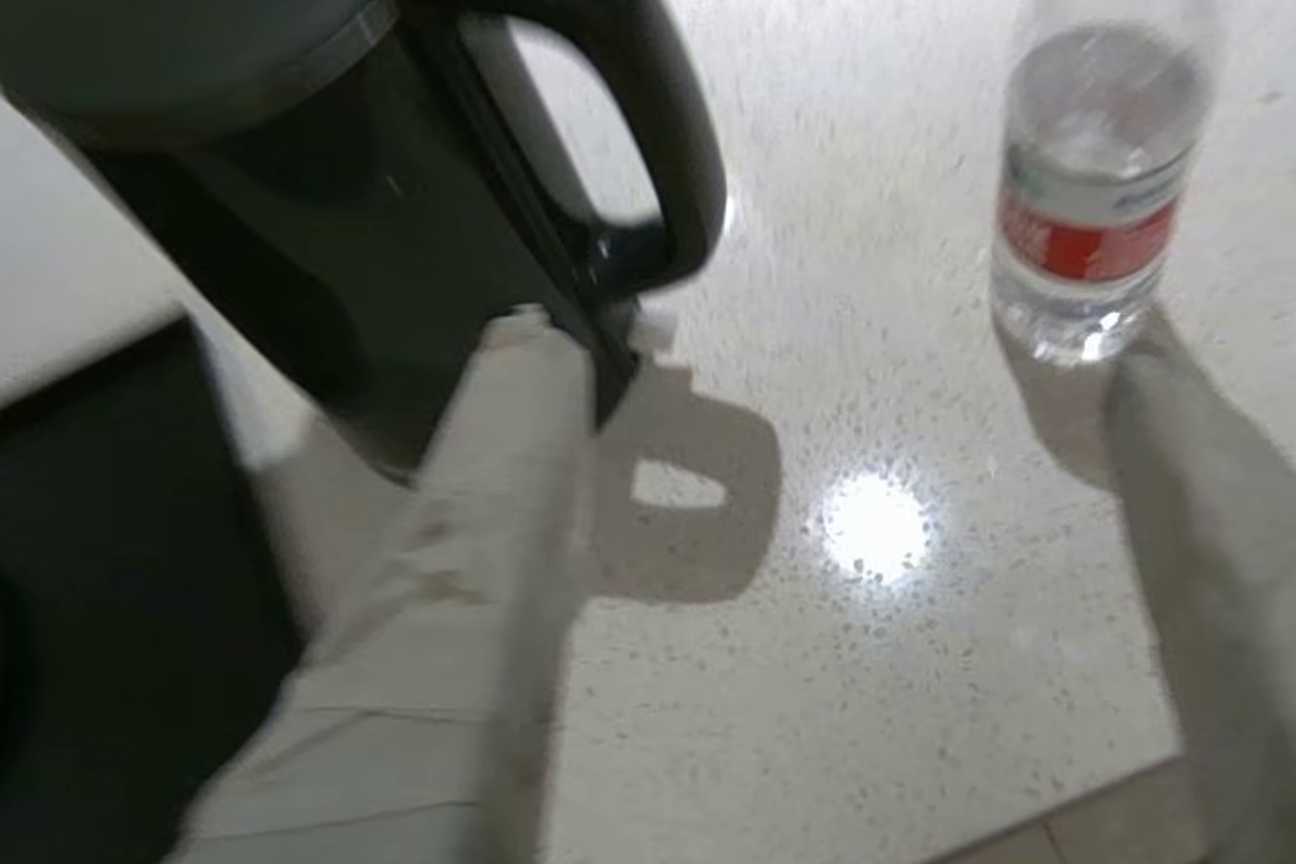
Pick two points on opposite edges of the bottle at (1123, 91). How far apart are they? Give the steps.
Real span ≈ 5.2 cm
Endpoints: (1014, 72), (1205, 107)
Span in pixels = sqrt((1205 - 1014)^2 + (107 - 72)^2) = 194 px
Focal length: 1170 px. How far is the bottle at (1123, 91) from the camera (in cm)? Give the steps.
Depth = focal length * real span / span in pixels = 1170 * 5.2 / 194 = 31.4 cm
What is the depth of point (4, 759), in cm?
43.7
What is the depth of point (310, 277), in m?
0.319
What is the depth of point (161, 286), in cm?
53.0
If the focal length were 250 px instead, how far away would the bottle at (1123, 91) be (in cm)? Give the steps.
Depth = focal length * real span / span in pixels = 250 * 5.2 / 194 = 6.7 cm
